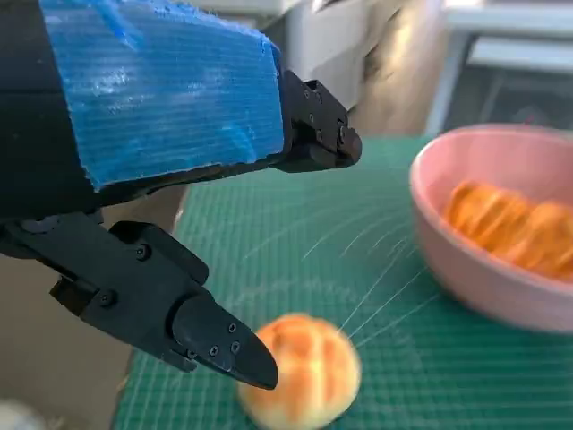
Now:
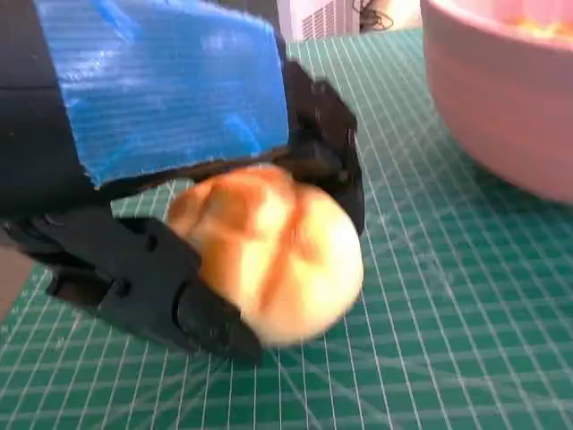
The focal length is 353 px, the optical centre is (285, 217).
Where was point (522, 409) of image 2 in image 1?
out of view
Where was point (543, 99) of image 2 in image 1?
[474, 267]
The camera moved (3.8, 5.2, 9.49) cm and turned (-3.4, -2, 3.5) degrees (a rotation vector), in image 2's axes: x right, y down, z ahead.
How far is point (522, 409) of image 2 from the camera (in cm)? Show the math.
In image 1: out of view, so can't triangulate
Depth by eye: about 12.1 cm
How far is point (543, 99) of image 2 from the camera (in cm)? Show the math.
In image 1: (474, 267)
Lens distortion: small
Without the rotation = (474, 267) rotated by (3.4, 2, -3.5) degrees = (491, 234)
Parallax in y = 234 - 99 = 135 px
Pixels from centre = 234 - 217 = 17 px
Depth = (focal length * move down - pixels from centre * move ahead) / parallax = (353 * 5.2 - 17 * 9.49) / 135 = (1835.6 - 161.33) / 135 = 1674.27 / 135 = 12.4 cm
